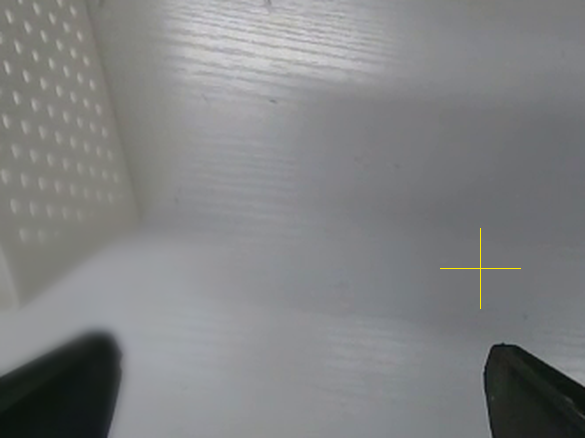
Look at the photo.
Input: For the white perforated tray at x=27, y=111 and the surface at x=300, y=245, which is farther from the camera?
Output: The surface at x=300, y=245.
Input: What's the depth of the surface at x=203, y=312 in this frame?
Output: About 306 mm.
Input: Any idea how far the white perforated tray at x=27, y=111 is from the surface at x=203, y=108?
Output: About 76 mm.
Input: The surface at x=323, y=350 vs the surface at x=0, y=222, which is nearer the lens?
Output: The surface at x=0, y=222.
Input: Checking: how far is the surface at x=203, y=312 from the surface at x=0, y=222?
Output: About 120 mm.
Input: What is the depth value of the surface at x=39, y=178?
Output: About 227 mm.
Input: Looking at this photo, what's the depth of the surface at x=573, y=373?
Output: About 288 mm.
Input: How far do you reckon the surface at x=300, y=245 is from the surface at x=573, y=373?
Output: About 130 mm.
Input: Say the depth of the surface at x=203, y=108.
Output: About 283 mm.
